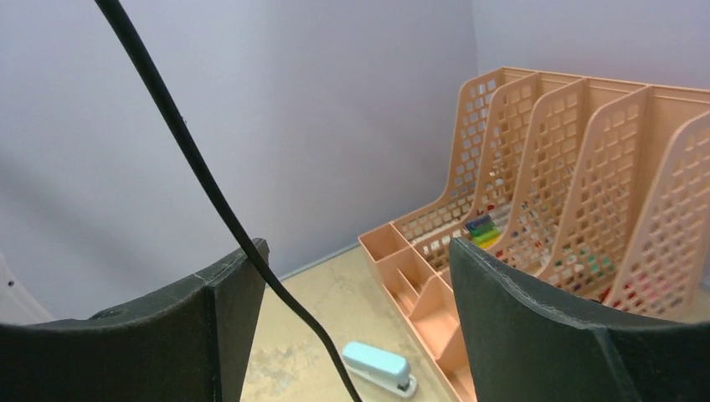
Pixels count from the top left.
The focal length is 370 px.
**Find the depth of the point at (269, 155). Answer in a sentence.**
The point at (269, 155) has a depth from the camera of 27.0 in.

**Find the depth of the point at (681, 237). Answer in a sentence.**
The point at (681, 237) has a depth from the camera of 14.8 in.

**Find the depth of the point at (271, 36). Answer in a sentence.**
The point at (271, 36) has a depth from the camera of 23.9 in.

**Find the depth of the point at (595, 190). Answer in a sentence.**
The point at (595, 190) has a depth from the camera of 16.8 in.

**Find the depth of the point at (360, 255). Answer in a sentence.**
The point at (360, 255) has a depth from the camera of 28.6 in.

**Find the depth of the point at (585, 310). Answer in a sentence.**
The point at (585, 310) has a depth from the camera of 3.0 in.

